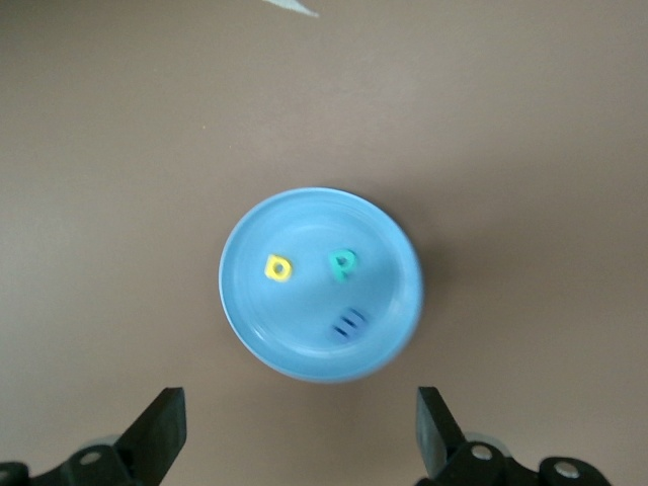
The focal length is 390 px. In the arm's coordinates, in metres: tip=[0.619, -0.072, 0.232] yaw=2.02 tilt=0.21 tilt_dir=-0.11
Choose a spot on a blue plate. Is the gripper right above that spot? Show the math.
Blue plate: at (320, 275)
Spot straight below the gripper: (342, 250)
Offset right in the image ≈ -0.023 m
Offset up in the image ≈ -0.027 m
Image right, in the arm's axes = (cos(yaw), sin(yaw)) = (cos(2.02), sin(2.02)) = (-0.434, 0.901)
Image up, in the arm's axes = (-sin(yaw), cos(yaw)) = (-0.901, -0.434)
Move = offset right × image right + offset up × image up = -0.023 × (-0.434, 0.901) + (-0.027) × (-0.901, -0.434) = (0.034, -0.009) m
Target = tip + move = (0.619, -0.072) + (0.034, -0.009) = (0.653, -0.081) m
Length of the move = √(0.034² + (-0.009)²) = 0.035 m
Lined up (within 0.02 m)? 0.035 ≥ 0.02, so no
